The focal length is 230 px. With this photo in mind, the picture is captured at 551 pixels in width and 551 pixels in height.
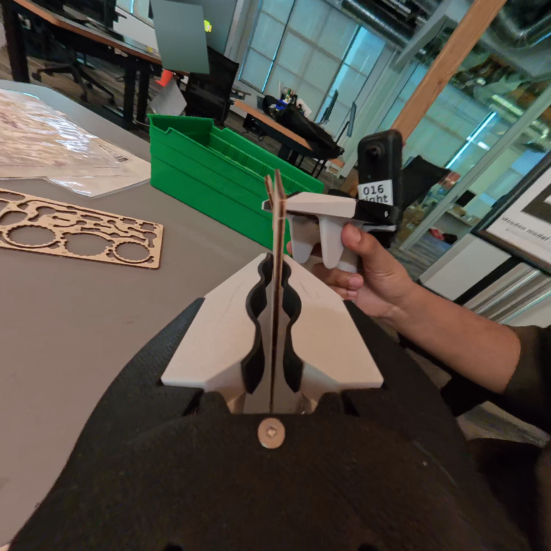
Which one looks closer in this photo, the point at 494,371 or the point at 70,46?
the point at 494,371

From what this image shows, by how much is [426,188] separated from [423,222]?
6.899 feet

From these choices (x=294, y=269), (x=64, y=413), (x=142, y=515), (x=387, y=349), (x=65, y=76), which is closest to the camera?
(x=142, y=515)

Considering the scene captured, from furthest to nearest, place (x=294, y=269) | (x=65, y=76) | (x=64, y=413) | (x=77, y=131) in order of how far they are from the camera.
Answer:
(x=65, y=76), (x=77, y=131), (x=64, y=413), (x=294, y=269)

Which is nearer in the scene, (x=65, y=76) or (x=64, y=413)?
(x=64, y=413)

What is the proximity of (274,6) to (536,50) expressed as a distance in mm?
4998

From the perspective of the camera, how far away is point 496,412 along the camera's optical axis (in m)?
1.558

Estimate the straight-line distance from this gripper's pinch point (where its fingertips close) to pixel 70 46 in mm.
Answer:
2495

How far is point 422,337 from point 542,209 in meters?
0.533

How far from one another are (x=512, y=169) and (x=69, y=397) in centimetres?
569.4

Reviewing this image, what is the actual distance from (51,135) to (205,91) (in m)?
2.949

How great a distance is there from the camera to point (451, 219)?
4.254m

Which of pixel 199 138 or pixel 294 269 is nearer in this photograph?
pixel 294 269

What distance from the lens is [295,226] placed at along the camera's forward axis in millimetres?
214

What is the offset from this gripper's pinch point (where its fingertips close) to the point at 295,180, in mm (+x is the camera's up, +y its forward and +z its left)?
(199, 366, -45)

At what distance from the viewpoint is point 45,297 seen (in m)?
0.186

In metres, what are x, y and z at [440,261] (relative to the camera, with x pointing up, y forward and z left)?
(0.167, 2.716, -1.934)

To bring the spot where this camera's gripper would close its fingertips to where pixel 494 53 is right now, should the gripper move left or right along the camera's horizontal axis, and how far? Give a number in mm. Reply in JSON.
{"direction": "right", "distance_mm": 2691}

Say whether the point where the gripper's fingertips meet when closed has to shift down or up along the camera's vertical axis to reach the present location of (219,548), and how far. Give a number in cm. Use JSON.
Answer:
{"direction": "down", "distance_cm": 5.8}

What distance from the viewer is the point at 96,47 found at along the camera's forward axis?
1.676 meters

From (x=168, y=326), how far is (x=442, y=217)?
17.484ft

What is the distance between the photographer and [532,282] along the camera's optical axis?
2.137 m

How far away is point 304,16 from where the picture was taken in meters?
4.997

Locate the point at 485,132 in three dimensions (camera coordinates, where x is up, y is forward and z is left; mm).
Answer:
(2865, 4621, -4196)

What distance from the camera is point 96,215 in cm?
27.7

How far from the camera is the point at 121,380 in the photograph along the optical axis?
6.4cm

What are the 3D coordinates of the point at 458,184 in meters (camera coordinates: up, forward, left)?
(1.243, 3.163, -2.499)
